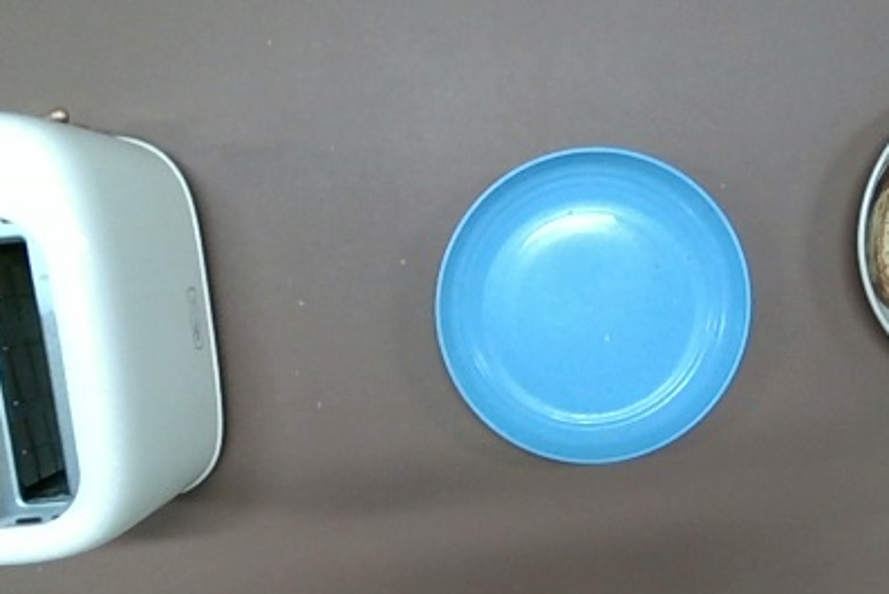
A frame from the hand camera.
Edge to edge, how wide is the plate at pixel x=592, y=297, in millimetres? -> 198 millimetres
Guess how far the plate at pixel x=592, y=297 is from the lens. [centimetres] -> 56.4 centimetres
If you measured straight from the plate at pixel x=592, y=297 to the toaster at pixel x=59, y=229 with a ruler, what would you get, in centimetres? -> 31.3 centimetres
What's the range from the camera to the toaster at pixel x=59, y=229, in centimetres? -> 40.9 centimetres
